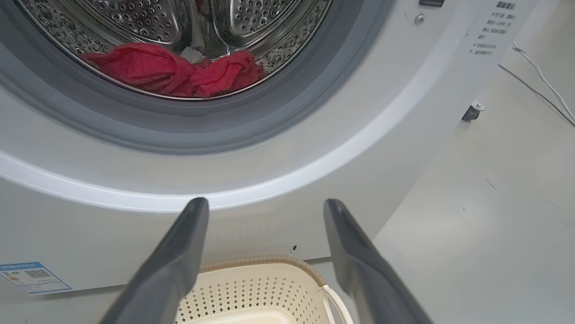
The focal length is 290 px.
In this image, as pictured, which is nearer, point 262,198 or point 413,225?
point 262,198

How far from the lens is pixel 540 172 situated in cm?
86.2

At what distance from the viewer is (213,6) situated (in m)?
0.506

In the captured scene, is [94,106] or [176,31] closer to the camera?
[94,106]

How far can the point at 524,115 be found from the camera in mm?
1089

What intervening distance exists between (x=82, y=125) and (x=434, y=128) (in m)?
0.350

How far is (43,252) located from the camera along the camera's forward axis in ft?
1.060

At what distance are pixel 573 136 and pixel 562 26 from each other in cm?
151.9

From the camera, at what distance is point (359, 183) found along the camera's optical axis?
0.370 meters

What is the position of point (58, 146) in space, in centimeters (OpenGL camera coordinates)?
(-21.0, 1.4, -25.1)

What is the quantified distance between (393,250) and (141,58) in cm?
56.0

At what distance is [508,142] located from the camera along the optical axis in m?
0.944

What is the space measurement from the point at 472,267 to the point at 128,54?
2.323 feet

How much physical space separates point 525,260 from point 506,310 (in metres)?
0.151

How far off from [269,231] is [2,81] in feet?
1.049

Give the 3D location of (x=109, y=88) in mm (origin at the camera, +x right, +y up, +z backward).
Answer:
(-171, 70, -270)

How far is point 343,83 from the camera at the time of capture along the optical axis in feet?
0.899

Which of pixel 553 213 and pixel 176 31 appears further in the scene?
pixel 553 213

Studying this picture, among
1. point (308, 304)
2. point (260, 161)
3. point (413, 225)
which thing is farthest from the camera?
point (413, 225)

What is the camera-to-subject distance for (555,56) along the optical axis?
61.59 inches

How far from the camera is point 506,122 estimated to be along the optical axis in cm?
103.5

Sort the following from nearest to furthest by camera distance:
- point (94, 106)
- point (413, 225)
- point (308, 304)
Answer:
1. point (94, 106)
2. point (308, 304)
3. point (413, 225)

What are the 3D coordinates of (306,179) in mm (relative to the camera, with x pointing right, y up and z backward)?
(23, -22, -341)
